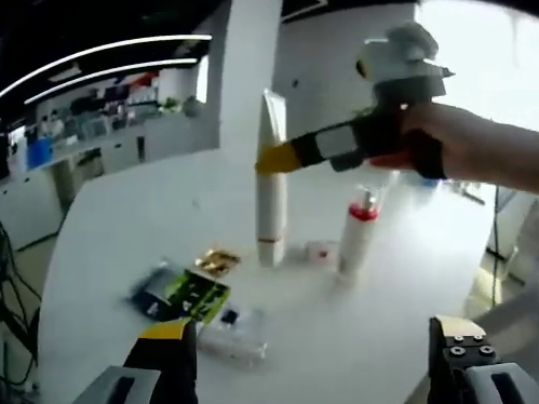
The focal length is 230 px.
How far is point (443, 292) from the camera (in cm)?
35.5
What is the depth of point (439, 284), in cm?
37.1
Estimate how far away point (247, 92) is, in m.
2.428
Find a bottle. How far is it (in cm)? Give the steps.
Location: (363, 211)
Edges: (343, 231), (371, 238)
Size in pixels = sqrt((371 - 343)**2 + (238 - 231)**2) = 29 px
Real size ~ 4.2 cm
Distance = focal length * real size / size in pixels = 230 * 4.2 / 29 = 33.3 cm
